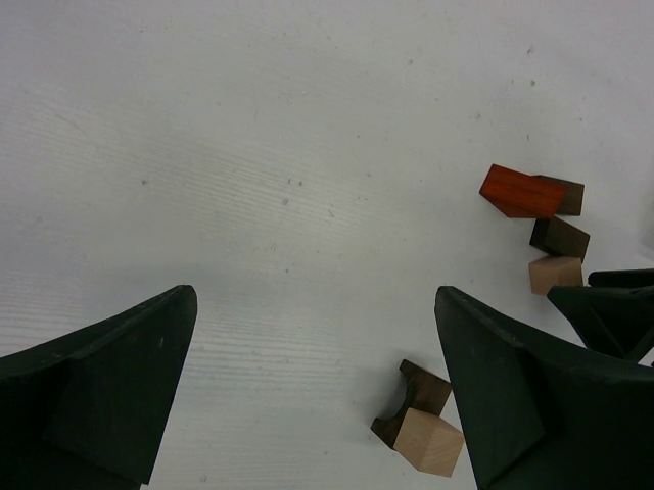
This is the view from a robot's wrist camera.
Question: Which side of the dark block @ [555, 237] is the tan block @ [427, 441] on, left or right?
Answer: Left

Question: Which side of the tan block @ [427, 441], left or right in the camera view, faces away from the dark block @ [555, 237]?
Answer: Left

Question: Would the tan cube @ [548, 271] be right of centre in a horizontally flipped copy of this image?
Answer: No

Question: If I pad the canvas so the tan cube @ [548, 271] ends up centred, which side needs the extra padding, left or right?
Answer: Right

Question: If the gripper is at the image centre, which way, right or left, must it move in the image to reach the red block @ [521, 194]?
Answer: Right

